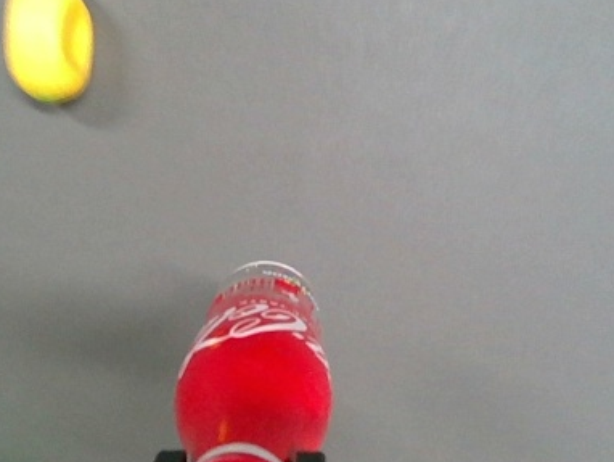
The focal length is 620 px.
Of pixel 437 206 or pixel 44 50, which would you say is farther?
pixel 437 206

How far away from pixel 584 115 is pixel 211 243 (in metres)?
0.289

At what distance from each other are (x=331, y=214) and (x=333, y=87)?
0.301 ft

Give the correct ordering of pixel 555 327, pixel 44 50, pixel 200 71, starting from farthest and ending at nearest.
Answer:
pixel 555 327 → pixel 200 71 → pixel 44 50

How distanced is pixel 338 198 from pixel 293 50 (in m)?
0.111

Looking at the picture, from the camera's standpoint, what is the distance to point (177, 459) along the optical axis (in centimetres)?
13.9

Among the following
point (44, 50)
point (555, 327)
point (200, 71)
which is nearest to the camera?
point (44, 50)

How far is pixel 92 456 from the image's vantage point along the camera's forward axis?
1.593 ft

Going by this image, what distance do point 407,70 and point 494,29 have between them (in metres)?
0.066

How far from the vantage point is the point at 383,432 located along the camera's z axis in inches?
19.38

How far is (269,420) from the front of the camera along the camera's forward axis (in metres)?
0.151

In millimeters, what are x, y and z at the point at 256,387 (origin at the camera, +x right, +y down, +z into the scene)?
(-13, 41, 160)

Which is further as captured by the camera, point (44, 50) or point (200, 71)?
point (200, 71)

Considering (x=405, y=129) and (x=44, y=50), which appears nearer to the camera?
(x=44, y=50)

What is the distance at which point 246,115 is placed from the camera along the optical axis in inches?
17.97

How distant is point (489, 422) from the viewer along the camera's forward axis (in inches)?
19.47

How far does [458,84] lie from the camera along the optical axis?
46.0 cm

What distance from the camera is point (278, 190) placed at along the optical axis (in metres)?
0.464

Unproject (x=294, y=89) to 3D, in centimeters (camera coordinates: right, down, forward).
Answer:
(-0.9, -10.2, 45.6)

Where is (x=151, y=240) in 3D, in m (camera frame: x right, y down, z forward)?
(-0.118, 0.007, 0.465)

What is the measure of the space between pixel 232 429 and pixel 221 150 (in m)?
0.333

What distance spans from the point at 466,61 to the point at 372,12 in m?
0.077

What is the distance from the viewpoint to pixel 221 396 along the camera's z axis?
0.158m
